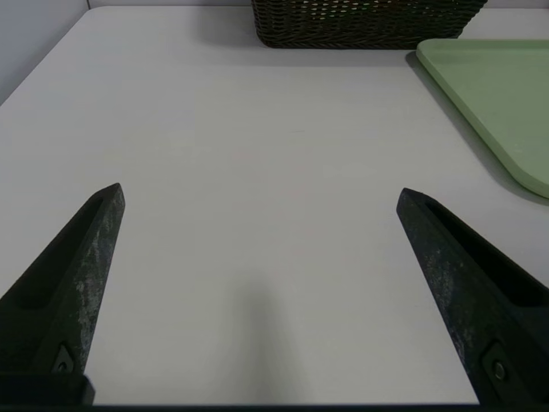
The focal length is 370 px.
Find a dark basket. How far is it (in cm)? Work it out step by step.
Pixel: (357, 26)
Opposite edges: (254, 24), (466, 24)
Size in the image = 466 - 254 = 212 px
True size: about 23.6 cm
Distance from the camera = focal length * true size / size in the image = 370 * 23.6 / 212 = 41.2 cm
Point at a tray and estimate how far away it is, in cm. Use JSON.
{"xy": [523, 103], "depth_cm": 33.9}
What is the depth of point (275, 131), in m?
0.312
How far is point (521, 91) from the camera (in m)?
0.355
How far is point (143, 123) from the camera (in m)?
0.322
